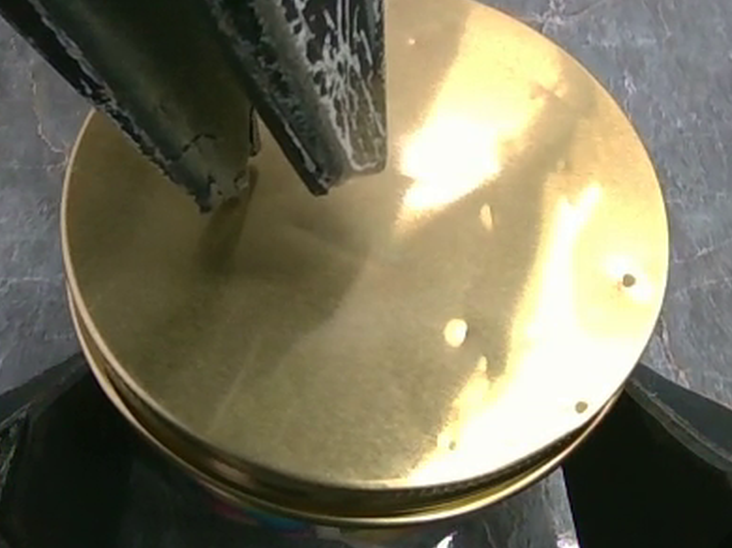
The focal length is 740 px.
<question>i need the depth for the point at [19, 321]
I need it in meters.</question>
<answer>Approx. 0.154 m</answer>
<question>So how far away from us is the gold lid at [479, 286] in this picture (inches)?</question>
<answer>Approx. 3.6 in</answer>
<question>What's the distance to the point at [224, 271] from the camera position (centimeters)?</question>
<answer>Approx. 8.9 cm</answer>
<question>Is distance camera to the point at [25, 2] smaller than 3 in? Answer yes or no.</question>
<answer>Yes</answer>
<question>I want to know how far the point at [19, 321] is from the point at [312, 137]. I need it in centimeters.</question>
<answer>Approx. 10.6 cm</answer>
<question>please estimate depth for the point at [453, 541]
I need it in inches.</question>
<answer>Approx. 5.7 in</answer>
